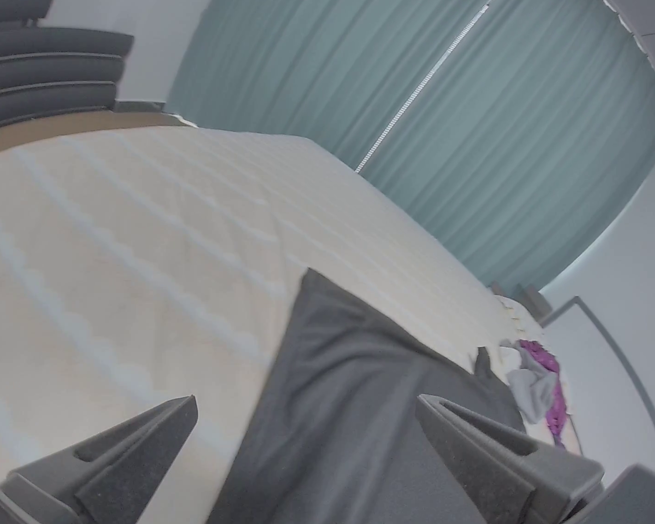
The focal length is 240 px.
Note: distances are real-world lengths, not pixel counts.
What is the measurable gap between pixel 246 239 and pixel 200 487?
0.257 meters

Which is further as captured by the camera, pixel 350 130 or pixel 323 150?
pixel 350 130

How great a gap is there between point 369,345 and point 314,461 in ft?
0.500

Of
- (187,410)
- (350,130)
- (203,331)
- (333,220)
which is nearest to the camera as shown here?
(187,410)

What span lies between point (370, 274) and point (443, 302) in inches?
11.22

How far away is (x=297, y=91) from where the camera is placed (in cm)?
139.9

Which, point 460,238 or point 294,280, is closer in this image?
point 294,280

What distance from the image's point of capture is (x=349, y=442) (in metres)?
0.168

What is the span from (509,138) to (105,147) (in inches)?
71.99

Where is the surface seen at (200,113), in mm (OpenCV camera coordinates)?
(-969, -1199, 1580)

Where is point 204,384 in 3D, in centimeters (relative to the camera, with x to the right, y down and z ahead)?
(-8.6, 8.5, 14.2)

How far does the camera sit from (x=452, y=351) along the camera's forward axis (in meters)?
0.415

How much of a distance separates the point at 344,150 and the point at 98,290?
158.2cm

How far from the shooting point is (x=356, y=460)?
0.517 feet

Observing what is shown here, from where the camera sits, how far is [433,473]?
18.8 cm

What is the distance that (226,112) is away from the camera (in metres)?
1.542

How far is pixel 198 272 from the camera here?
0.210 metres

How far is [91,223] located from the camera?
16.4 centimetres

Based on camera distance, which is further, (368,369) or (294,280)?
(294,280)

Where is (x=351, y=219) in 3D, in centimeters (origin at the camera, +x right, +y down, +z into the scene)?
(6.0, -10.5, 59.4)

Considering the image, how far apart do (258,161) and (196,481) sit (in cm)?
57.8

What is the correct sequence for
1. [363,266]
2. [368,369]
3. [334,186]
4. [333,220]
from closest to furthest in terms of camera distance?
[368,369], [363,266], [333,220], [334,186]

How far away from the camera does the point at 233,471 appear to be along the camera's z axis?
109mm
